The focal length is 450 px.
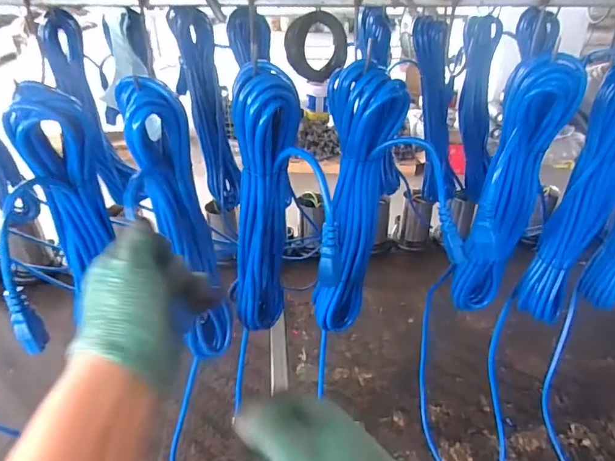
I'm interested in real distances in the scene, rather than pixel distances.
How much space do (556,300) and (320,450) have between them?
49.1 centimetres

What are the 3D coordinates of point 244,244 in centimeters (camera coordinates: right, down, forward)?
(-7.0, 1.5, 51.7)

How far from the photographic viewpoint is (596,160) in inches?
20.05

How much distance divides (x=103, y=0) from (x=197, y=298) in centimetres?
29.1

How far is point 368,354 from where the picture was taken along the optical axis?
40.05 inches

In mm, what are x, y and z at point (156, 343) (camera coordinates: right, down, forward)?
(-106, 80, 326)

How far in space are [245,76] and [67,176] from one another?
7.73 inches

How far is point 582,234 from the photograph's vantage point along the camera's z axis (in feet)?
1.882

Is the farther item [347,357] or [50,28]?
[347,357]

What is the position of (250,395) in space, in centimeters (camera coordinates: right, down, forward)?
(-11.5, 33.7, 93.2)

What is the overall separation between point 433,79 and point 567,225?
386mm

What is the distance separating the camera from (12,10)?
2.272 ft

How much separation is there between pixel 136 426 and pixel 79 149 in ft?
0.887

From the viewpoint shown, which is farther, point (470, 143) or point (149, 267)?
point (470, 143)

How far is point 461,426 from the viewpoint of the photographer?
0.850 m

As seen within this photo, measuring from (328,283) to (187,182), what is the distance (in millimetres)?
181

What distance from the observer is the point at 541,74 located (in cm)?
44.2

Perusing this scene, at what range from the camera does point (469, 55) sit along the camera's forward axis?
2.718 ft

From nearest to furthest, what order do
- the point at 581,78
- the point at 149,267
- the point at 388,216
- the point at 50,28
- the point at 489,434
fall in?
the point at 149,267
the point at 581,78
the point at 50,28
the point at 489,434
the point at 388,216

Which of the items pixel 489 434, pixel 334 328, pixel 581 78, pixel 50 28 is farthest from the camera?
pixel 489 434

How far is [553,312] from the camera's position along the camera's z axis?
0.618m

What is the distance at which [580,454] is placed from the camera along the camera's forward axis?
79.3 cm

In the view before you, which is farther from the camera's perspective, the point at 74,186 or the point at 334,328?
the point at 334,328
